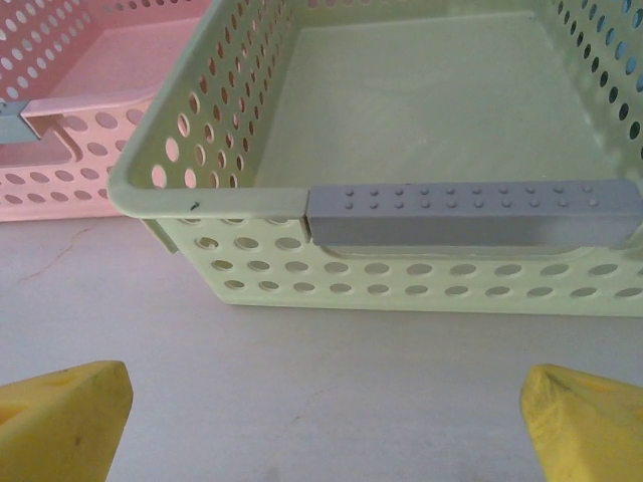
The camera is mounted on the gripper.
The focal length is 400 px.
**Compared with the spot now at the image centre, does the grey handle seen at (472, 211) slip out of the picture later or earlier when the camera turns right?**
later

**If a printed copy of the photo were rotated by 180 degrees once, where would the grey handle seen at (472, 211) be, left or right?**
left

